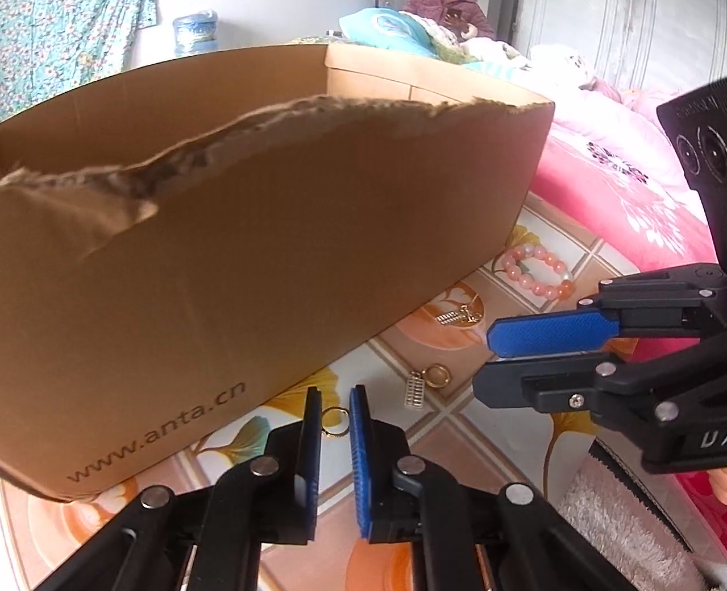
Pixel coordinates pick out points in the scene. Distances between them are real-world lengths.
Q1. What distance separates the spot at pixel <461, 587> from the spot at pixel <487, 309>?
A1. I get 17.0 centimeters.

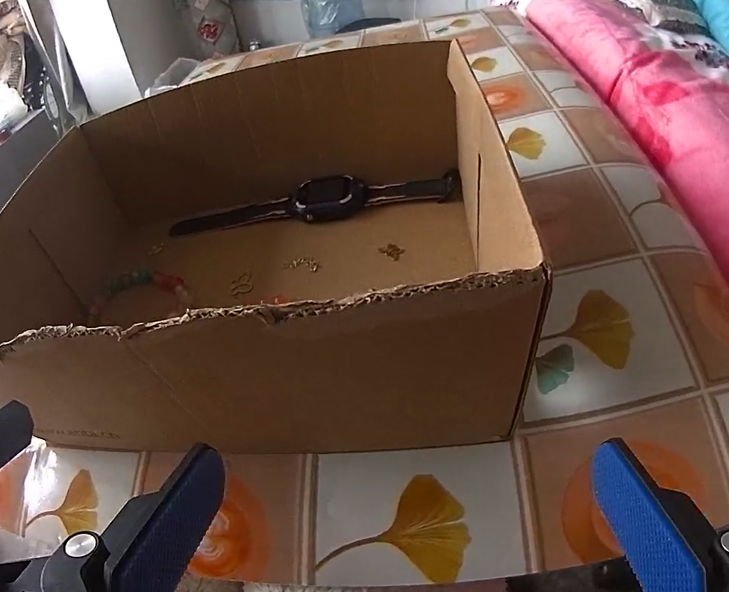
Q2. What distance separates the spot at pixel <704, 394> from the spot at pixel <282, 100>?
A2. I get 32.2 centimeters.

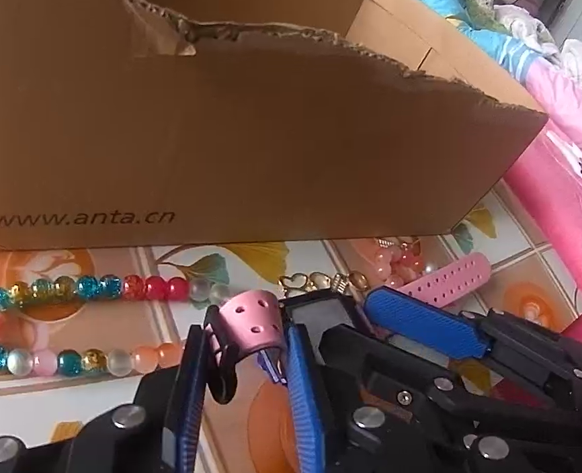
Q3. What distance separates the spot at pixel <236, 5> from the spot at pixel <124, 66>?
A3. I get 25.7 centimeters.

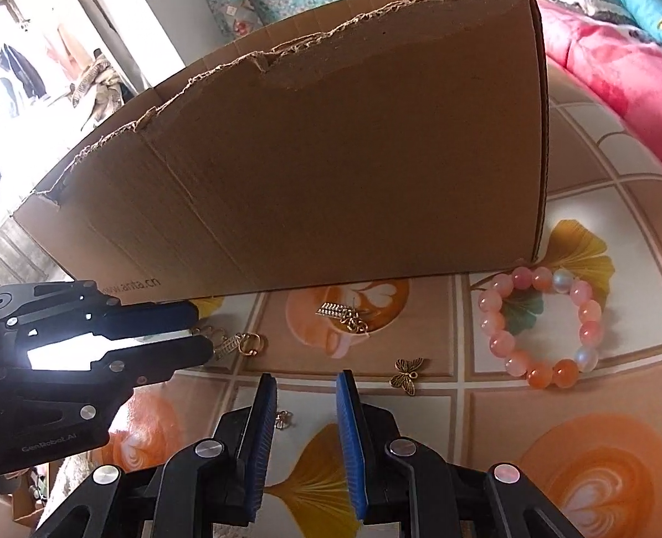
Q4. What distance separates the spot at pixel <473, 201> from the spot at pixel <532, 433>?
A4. I get 9.3 centimeters.

